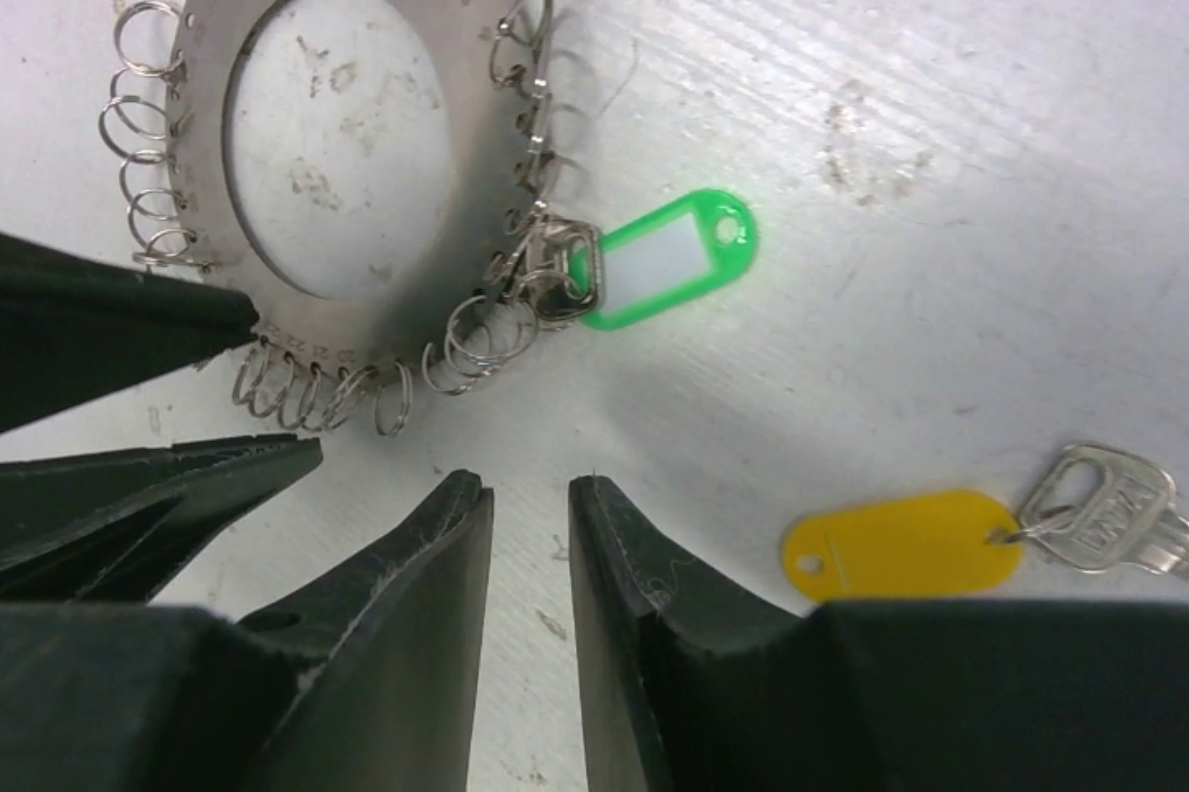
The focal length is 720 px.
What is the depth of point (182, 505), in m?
0.144
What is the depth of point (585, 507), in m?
0.124
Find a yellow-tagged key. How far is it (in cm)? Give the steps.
Position in the image: (904, 548)
Opposite edges: (785, 573), (1012, 532)
Size in the image = √((1012 - 785)² + (573 - 532)²) = 231 px
Real size ≈ 4.8 cm
Depth = focal length · real size / size in the image = 720 · 4.8 / 231 = 15.0 cm
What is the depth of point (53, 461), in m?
0.128
